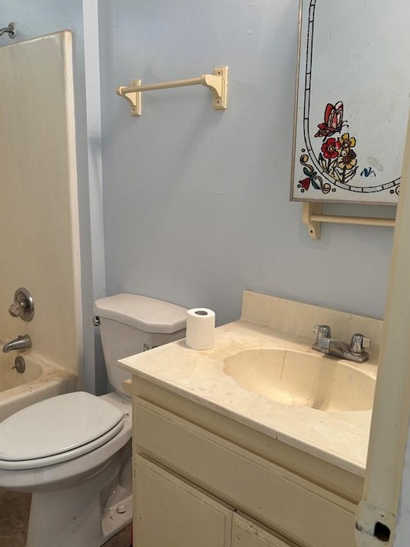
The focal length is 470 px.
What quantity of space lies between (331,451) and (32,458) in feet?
3.01

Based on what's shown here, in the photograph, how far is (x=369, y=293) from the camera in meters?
1.28

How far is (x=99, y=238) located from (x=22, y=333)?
2.42 ft

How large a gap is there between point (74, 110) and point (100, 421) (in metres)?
1.20

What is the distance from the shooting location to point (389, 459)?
1.38ft

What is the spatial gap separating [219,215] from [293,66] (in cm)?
50

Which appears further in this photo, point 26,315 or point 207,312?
point 26,315

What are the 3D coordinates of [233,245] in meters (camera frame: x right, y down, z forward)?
(0.10, -0.09, 1.57)

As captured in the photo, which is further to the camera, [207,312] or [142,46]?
[142,46]

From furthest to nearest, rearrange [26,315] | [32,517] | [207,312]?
[26,315] > [32,517] > [207,312]

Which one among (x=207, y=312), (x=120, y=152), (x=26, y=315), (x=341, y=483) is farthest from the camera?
(x=26, y=315)

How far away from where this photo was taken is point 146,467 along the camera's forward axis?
1.22 metres

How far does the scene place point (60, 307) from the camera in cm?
207

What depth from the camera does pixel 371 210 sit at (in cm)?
125

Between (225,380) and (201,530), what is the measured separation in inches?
14.3

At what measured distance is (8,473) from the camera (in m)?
1.35

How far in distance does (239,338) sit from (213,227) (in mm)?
426

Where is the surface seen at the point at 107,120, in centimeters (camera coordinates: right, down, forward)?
(-39, -61, 189)

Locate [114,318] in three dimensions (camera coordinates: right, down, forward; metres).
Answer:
(-0.33, 0.16, 1.70)

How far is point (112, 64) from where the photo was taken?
1.81 meters

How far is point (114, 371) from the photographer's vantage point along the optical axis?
1803 millimetres

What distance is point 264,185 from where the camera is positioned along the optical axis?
1.46 metres

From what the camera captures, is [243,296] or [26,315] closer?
[243,296]
